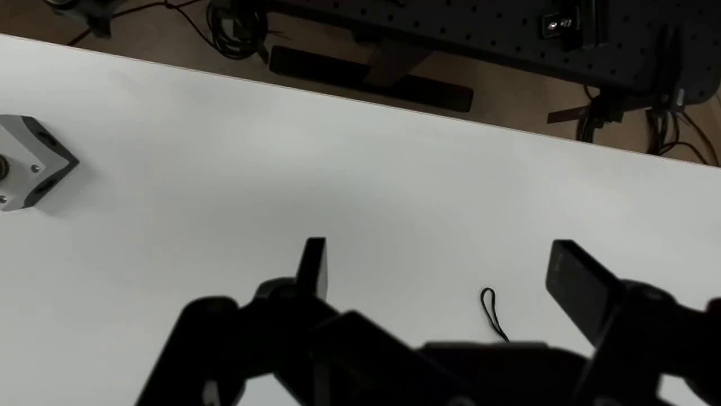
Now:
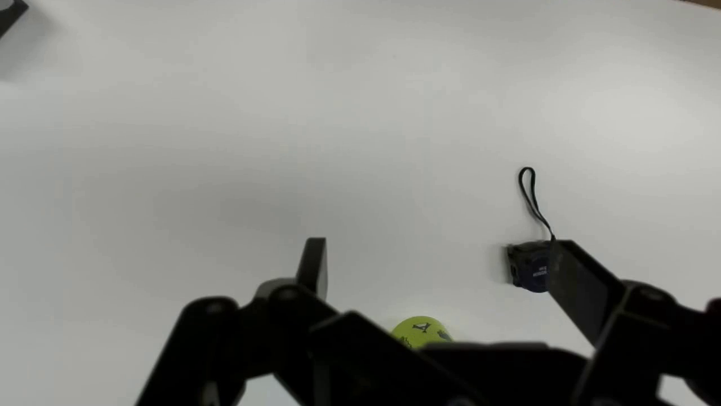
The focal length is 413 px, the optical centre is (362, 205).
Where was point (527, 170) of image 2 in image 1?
[488, 290]
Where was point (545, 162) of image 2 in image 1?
[504, 283]
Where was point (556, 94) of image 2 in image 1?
[511, 226]
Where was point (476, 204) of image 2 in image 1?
[442, 319]
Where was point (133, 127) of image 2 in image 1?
[150, 252]
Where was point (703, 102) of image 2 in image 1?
[649, 233]
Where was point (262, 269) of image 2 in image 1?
hidden
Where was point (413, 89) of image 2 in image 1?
[385, 222]
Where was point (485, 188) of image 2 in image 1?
[450, 305]
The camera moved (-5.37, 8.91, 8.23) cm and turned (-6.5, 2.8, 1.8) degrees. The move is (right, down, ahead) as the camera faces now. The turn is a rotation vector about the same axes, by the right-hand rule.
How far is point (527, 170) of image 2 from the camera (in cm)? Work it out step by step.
Match in image 1: (488, 290)
Lens distortion: small
With the camera's turn undone = (488, 290) rotated by (6.5, -2.8, -1.8) degrees = (466, 238)
Shift in y = 238 - 170 = 68 px
Pixels from centre = 238 - 205 = 33 px
Depth = (focal length · move down - pixels from centre · move ahead) / shift = (413 · 8.91 - 33 · 8.23) / 68 = (3679.83 - 271.59) / 68 = 3408.24 / 68 = 50.1 cm
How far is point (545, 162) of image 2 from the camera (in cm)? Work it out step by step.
Match in image 1: (504, 283)
Lens distortion: small
With the camera's turn undone = (504, 283) rotated by (6.5, -2.8, -1.8) degrees = (482, 230)
Shift in y = 230 - 162 = 68 px
Pixels from centre = 230 - 205 = 25 px
Depth = (focal length · move down - pixels from centre · move ahead) / shift = (413 · 8.91 - 25 · 8.23) / 68 = (3679.83 - 205.75) / 68 = 3474.08 / 68 = 51.1 cm
